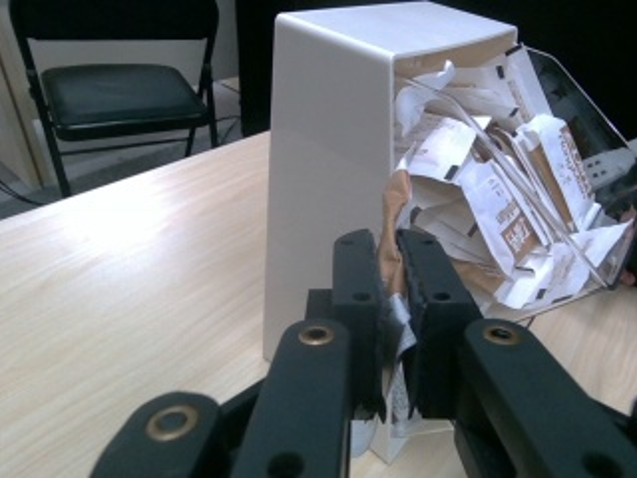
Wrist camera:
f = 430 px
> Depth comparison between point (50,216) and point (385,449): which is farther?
Point (50,216)
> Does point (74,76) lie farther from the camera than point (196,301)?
Yes
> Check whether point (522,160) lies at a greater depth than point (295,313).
No
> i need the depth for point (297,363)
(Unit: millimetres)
65 mm
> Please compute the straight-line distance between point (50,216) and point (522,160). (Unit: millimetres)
438 mm
